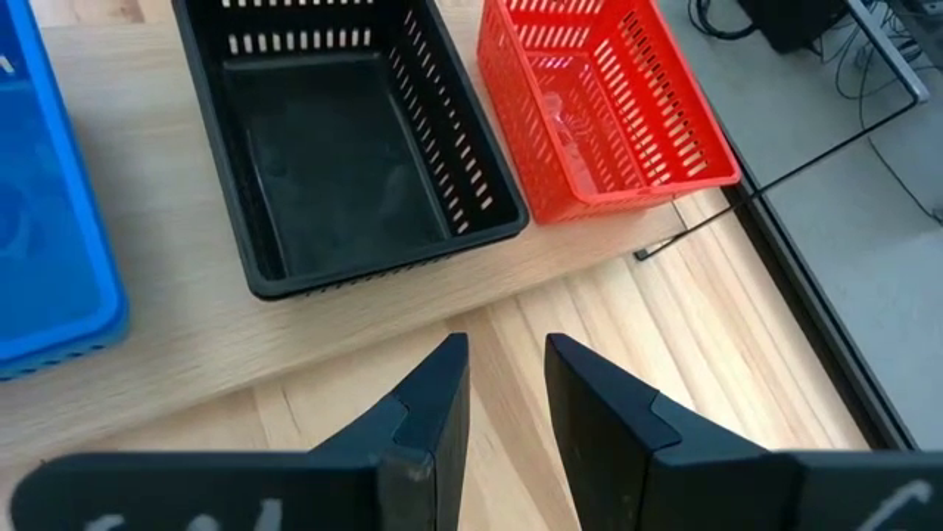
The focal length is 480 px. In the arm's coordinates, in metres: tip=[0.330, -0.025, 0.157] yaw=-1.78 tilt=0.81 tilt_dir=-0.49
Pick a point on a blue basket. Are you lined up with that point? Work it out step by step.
Blue basket: pixel (64, 303)
Spot straight below the gripper: (413, 413)
Offset right in the picture ≈ -0.146 m
Offset up in the picture ≈ 0.036 m
Picture right, in the arm's axes = (cos(yaw), sin(yaw)) = (cos(-1.78), sin(-1.78)) = (-0.208, -0.978)
Picture up, in the arm's axes = (-sin(yaw), cos(yaw)) = (0.978, -0.208)
Move = offset right · picture right + offset up · picture up = -0.146 · (-0.208, -0.978) + 0.036 · (0.978, -0.208) = (0.066, 0.135) m
Target = tip + move = (0.330, -0.025) + (0.066, 0.135) = (0.396, 0.110) m
Length of the move = √(0.066² + 0.135²) = 0.150 m
Lined up (within 0.02 m)? 0.150 ≥ 0.02, so no
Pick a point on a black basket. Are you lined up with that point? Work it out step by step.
Black basket: pixel (369, 182)
Spot straight below the gripper: (413, 413)
Offset right in the picture ≈ -0.031 m
Offset up in the picture ≈ 0.116 m
Picture right, in the arm's axes = (cos(yaw), sin(yaw)) = (cos(-1.78), sin(-1.78)) = (-0.208, -0.978)
Picture up, in the arm's axes = (-sin(yaw), cos(yaw)) = (0.978, -0.208)
Move = offset right · picture right + offset up · picture up = -0.031 · (-0.208, -0.978) + 0.116 · (0.978, -0.208) = (0.120, 0.006) m
Target = tip + move = (0.330, -0.025) + (0.120, 0.006) = (0.450, -0.019) m
Length of the move = √(0.120² + 0.006²) = 0.120 m
Lined up (within 0.02 m)? 0.120 ≥ 0.02, so no
